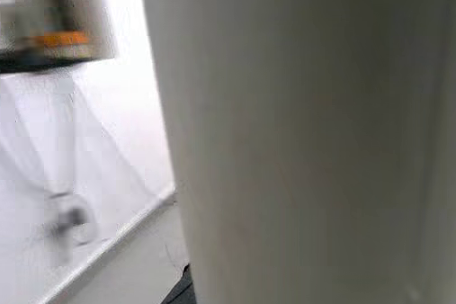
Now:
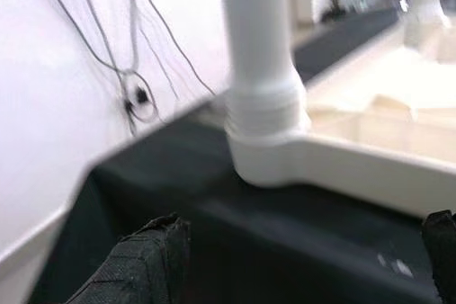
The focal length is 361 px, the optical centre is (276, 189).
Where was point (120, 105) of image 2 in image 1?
[52, 231]
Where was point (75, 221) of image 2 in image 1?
out of view
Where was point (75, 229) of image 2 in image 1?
out of view
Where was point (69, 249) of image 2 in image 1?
out of view
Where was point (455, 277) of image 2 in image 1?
on the gripper
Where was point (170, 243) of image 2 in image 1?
on the gripper
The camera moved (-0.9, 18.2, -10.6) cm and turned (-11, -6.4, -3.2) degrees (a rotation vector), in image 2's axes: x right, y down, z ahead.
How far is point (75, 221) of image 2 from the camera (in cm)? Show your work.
In image 1: out of view, so can't triangulate
Estimated depth ≈ 30.5 cm
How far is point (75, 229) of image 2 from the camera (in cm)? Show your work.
In image 1: out of view, so can't triangulate
Estimated depth ≈ 30.6 cm
